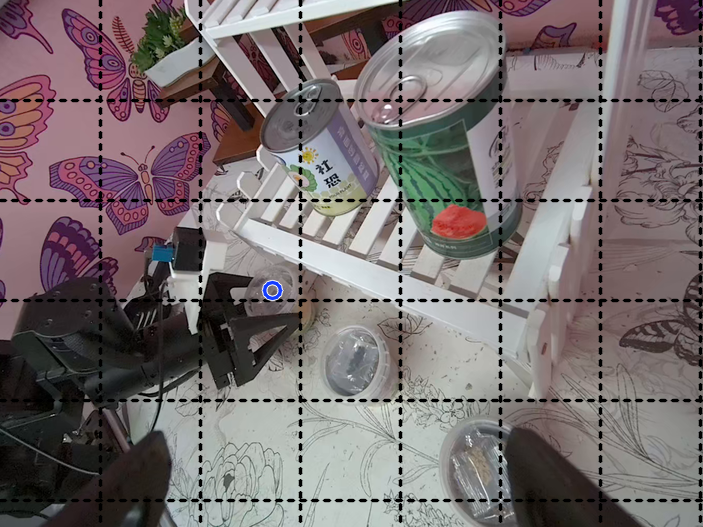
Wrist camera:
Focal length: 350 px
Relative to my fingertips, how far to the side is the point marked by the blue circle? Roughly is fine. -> left: 80 millimeters
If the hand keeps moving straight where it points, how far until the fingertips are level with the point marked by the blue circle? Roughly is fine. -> approx. 284 millimeters
